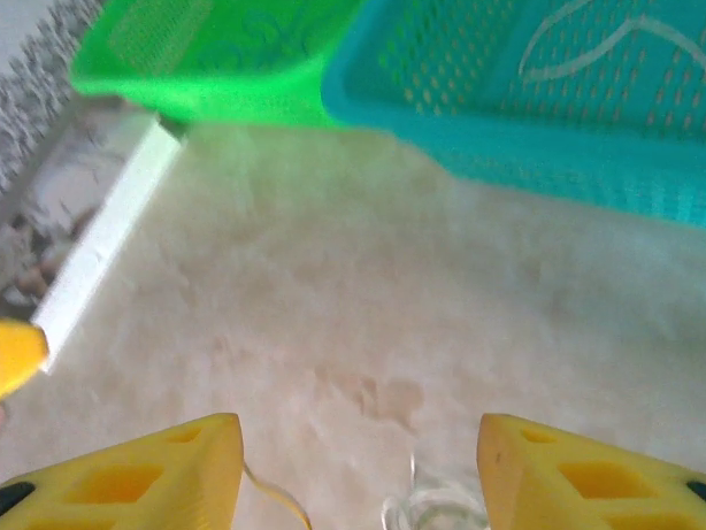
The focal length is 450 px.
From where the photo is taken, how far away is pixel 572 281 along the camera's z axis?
0.796 feet

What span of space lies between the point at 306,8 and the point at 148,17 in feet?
0.59

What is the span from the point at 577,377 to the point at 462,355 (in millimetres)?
59

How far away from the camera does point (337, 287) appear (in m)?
0.31

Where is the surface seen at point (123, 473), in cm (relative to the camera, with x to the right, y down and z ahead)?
(-3.6, 3.3, 7.1)

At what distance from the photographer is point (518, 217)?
27.2 cm

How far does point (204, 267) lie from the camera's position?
0.39 metres

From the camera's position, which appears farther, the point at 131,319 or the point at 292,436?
the point at 131,319

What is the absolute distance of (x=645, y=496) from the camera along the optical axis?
0.202 feet

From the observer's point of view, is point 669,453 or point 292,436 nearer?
point 669,453

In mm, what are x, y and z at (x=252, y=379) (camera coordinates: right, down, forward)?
(-70, 80, 314)

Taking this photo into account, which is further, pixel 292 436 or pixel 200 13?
pixel 200 13

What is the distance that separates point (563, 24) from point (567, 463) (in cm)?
32.9

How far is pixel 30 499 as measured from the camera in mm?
61

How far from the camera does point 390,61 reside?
25.4 cm

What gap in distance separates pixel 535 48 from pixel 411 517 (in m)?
0.31

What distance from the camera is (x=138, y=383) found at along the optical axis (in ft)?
1.20

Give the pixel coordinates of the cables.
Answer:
(431,509)
